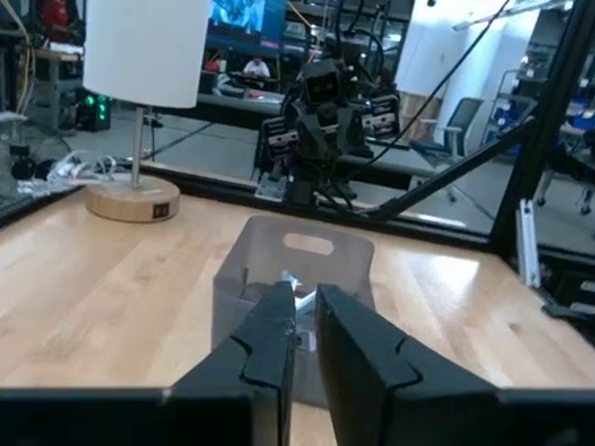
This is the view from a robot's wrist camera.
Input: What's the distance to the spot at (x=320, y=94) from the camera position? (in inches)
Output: 22.9 inches
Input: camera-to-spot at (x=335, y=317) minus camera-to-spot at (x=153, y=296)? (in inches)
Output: -13.6 inches
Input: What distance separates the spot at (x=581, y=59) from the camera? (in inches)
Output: 26.4 inches
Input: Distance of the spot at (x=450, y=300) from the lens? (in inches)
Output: 22.5 inches
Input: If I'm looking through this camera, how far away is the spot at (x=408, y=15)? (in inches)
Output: 176.6 inches
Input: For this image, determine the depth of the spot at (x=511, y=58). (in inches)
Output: 179.5 inches
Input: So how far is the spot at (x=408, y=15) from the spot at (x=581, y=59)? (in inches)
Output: 170.2 inches
